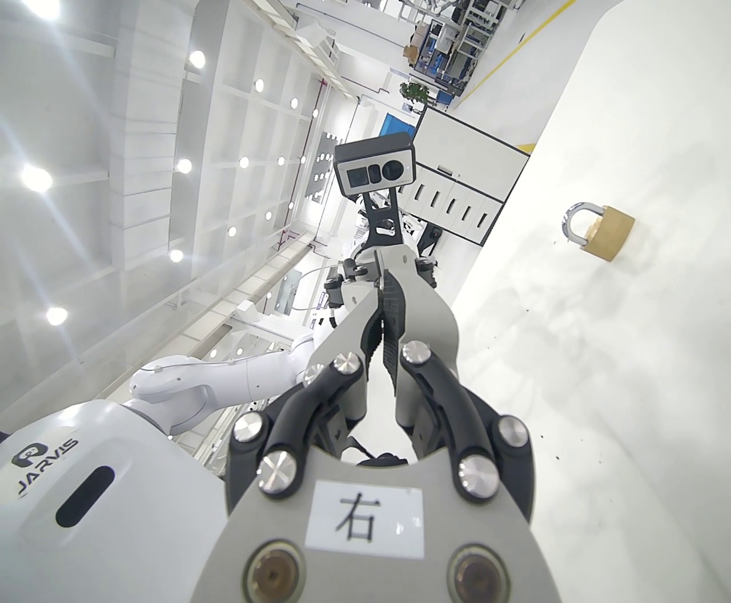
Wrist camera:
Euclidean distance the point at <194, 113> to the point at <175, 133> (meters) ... 0.39
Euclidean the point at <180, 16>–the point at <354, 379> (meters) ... 4.23
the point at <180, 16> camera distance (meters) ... 2.55
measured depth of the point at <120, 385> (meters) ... 3.64
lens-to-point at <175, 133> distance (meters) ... 3.13
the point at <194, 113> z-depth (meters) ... 3.27
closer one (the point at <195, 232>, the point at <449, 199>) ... point at <449, 199>
